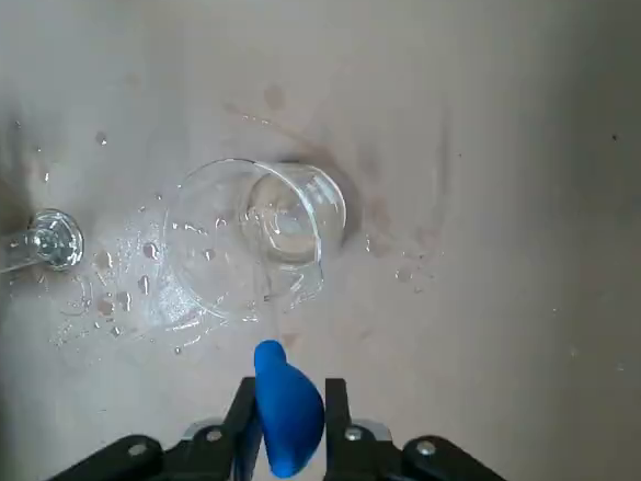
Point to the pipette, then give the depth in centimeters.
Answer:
(288, 410), 13.4 centimeters

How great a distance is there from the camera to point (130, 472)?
0.095 m

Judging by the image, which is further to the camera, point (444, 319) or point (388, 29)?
point (444, 319)

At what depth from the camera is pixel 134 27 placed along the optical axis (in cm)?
34.6

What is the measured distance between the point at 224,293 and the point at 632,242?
12.68 inches

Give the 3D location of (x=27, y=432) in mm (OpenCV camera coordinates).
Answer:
(-318, 209, 451)

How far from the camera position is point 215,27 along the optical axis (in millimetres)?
334

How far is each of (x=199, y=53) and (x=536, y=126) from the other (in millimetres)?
262

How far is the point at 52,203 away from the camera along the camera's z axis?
1.284 feet

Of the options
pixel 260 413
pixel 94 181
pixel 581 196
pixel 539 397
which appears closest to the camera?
pixel 260 413

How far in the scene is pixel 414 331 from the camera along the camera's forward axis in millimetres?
348

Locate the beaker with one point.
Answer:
(258, 241)

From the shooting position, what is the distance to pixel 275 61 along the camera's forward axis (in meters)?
0.330

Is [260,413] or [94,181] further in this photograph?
[94,181]

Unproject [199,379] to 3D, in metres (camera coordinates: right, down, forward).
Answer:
(-0.114, 0.132, 0.397)

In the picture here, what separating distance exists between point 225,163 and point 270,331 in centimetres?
14.9

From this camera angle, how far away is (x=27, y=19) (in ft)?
1.188

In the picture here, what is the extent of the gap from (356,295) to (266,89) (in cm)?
18.0

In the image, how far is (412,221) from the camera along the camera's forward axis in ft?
1.091
